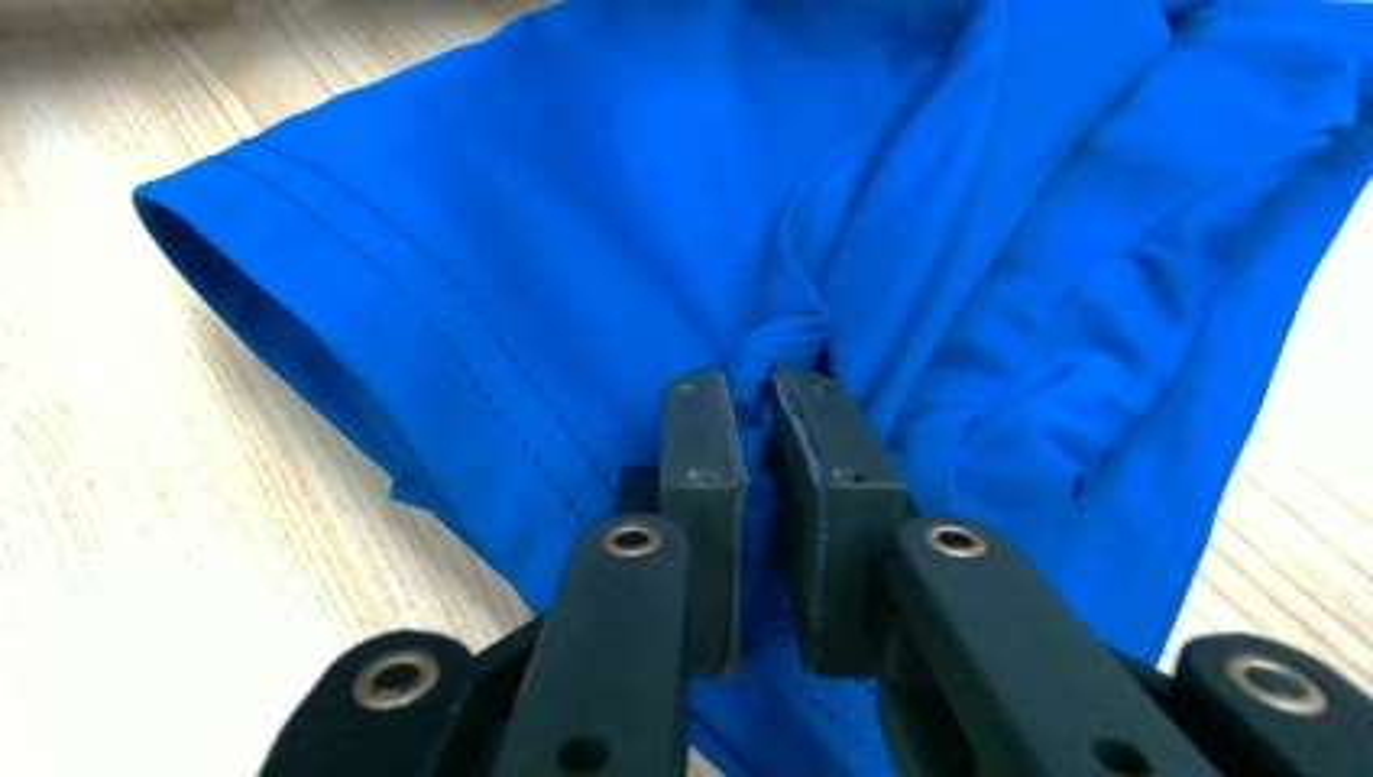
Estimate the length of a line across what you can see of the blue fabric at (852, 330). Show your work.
Physical size ~ 17.2 cm
Edge pixels: (234, 330), (1287, 330)
Size in the image = 1287 - 234 = 1053 px
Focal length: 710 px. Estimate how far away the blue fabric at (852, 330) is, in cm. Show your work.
Depth = focal length * physical size / size in the image = 710 * 17.2 / 1053 = 11.6 cm
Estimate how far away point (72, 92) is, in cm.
17.3
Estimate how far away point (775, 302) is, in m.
0.106
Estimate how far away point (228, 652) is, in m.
0.108
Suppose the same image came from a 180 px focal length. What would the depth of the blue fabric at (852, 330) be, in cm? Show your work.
Depth = focal length * physical size / size in the image = 180 * 17.2 / 1053 = 2.9 cm
